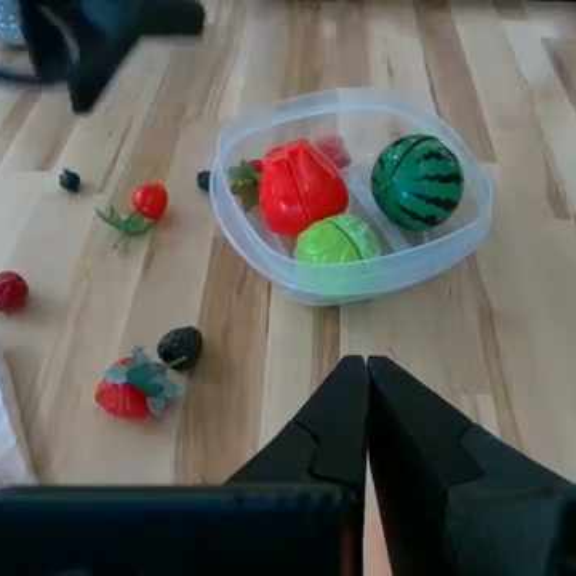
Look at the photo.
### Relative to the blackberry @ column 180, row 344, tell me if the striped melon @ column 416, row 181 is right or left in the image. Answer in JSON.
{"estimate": "right"}

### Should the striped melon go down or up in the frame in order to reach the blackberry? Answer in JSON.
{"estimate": "down"}

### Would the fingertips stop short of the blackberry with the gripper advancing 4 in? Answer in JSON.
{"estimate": true}

